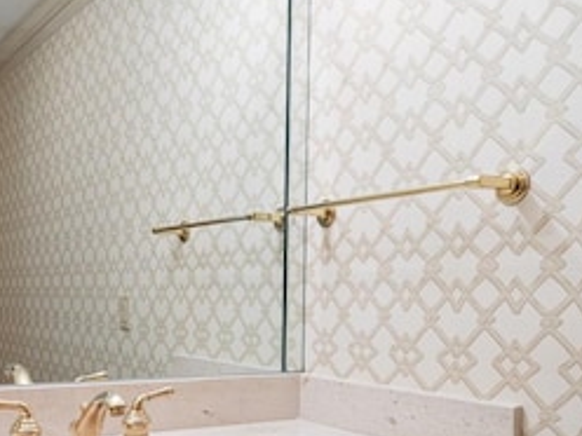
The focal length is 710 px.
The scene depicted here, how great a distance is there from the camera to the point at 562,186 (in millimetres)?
1173

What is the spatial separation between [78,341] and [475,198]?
2.54ft

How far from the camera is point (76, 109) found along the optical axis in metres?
1.43

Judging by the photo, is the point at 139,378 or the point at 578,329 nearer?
the point at 578,329

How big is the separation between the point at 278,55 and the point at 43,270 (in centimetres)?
76

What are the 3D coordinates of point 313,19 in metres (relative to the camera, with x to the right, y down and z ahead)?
(0.03, -0.43, 1.69)

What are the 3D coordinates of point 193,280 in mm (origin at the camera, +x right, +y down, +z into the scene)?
(-220, 140, 1558)

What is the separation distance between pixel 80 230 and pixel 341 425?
0.67m

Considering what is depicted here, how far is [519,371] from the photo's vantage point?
120 cm

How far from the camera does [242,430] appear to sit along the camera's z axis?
143 centimetres

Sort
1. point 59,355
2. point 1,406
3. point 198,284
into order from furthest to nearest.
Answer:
point 198,284
point 59,355
point 1,406

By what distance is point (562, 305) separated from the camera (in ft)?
3.77

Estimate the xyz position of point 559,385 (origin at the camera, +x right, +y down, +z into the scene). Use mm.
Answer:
(399, 261, 1139)

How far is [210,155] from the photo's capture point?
5.35 ft

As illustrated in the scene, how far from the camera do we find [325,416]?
1.50m

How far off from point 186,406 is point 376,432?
38cm

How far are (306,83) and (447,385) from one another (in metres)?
0.75

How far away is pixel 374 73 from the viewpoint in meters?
1.51

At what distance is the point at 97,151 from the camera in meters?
1.46

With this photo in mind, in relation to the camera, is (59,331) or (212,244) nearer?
(59,331)

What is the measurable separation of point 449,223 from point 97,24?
2.65 ft

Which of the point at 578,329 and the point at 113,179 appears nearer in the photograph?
the point at 578,329

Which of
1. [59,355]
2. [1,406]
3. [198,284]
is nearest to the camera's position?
[1,406]
